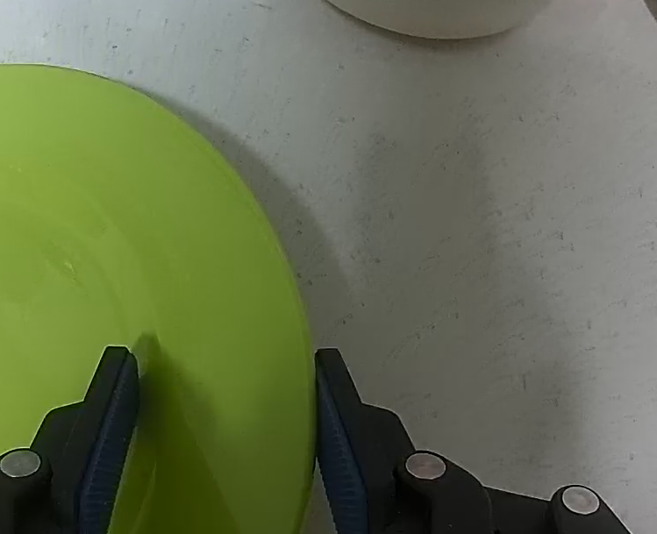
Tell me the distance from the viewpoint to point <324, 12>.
about 18.8 cm
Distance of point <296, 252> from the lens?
about 15.4 cm
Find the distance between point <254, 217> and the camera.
about 12.2 cm
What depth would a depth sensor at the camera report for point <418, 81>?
about 18.0 cm
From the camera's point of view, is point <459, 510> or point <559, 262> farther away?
point <559, 262>
